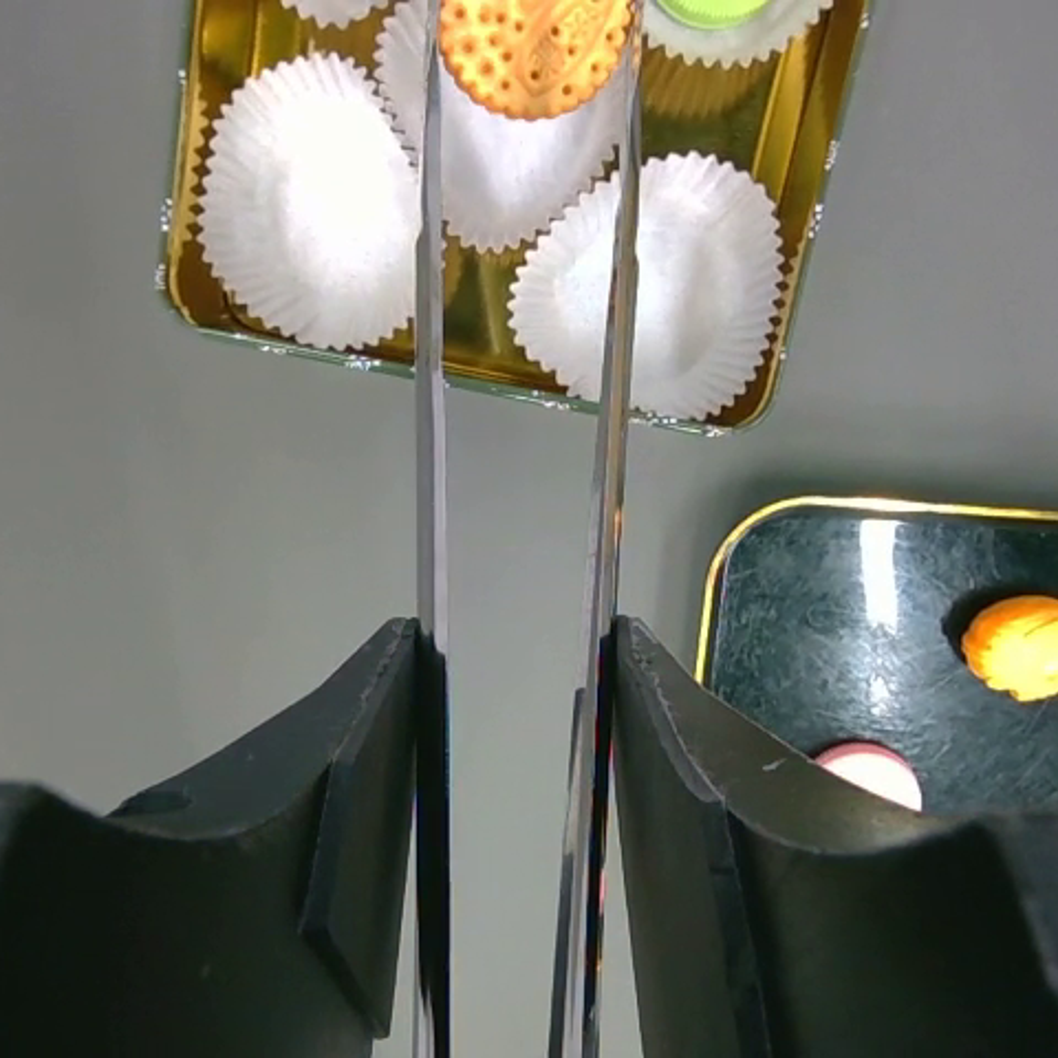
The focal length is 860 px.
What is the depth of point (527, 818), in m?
0.323
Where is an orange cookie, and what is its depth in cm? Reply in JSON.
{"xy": [525, 56], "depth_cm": 19.8}
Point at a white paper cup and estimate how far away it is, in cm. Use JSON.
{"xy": [309, 203], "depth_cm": 24.2}
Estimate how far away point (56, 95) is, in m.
0.268
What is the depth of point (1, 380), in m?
0.290
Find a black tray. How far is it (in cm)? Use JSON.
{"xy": [838, 600], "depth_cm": 29.5}
